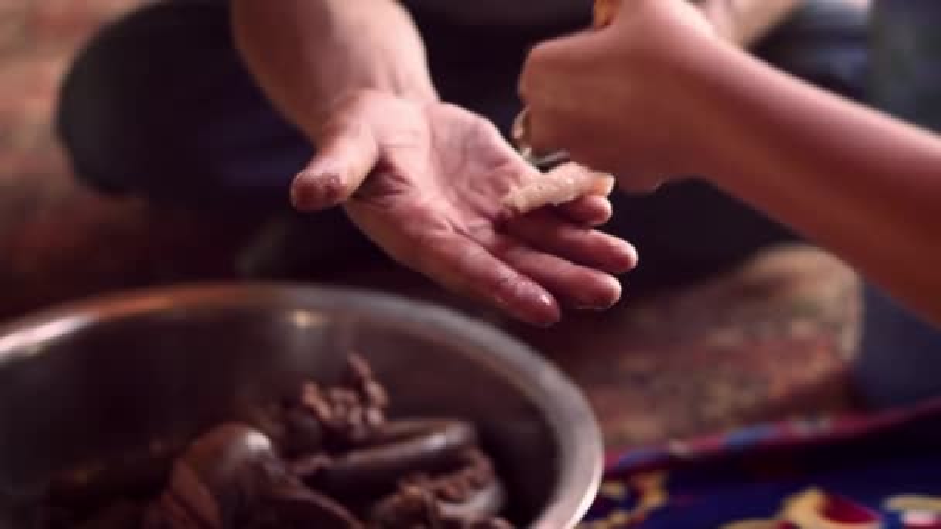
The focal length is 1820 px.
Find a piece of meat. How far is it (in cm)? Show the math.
Pixel: (557, 187)
Edge pixels: (503, 201), (613, 177)
Size in pixels = √((613 − 503)² + (201 − 177)²) = 113 px
True size ≈ 5.0 cm
Distance = focal length × true size ÷ size in pixels = 1820 × 5.0 ÷ 113 = 80.5 cm
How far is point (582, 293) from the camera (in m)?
0.769
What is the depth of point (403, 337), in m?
1.013
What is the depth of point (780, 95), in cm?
68.5
